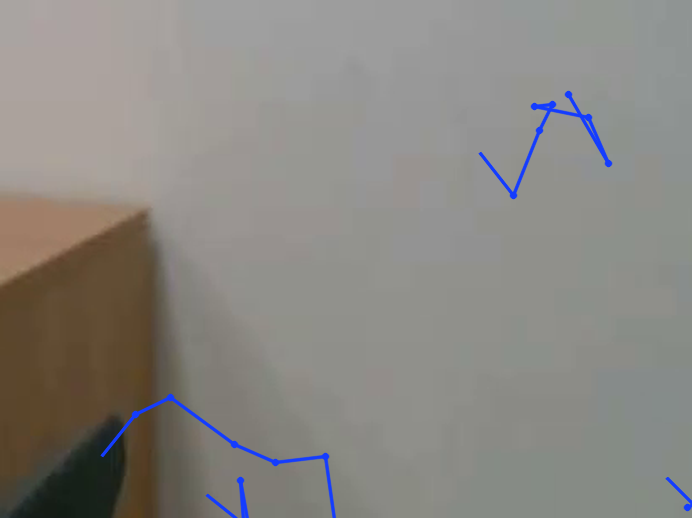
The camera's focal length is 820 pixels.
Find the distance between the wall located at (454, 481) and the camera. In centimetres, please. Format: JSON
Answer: {"answer_cm": 73.5}
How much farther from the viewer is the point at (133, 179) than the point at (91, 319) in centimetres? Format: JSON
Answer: {"answer_cm": 12.1}
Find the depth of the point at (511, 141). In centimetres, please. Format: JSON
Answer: {"answer_cm": 68.7}
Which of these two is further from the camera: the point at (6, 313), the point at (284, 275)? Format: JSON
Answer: {"answer": "point at (284, 275)"}
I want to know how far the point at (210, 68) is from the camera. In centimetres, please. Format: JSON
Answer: {"answer_cm": 71.3}
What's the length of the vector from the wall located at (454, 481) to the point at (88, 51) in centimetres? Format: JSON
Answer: {"answer_cm": 42.7}
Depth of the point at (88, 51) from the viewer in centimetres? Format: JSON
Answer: {"answer_cm": 72.4}
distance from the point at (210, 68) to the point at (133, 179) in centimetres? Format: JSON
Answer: {"answer_cm": 10.3}
